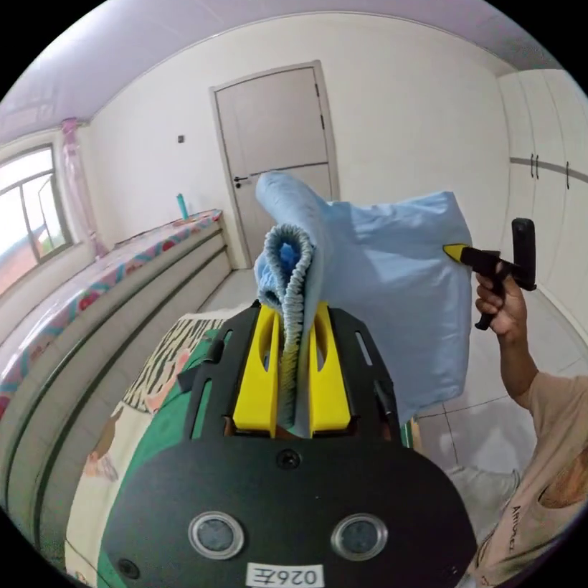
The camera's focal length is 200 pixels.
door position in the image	<278, 141>
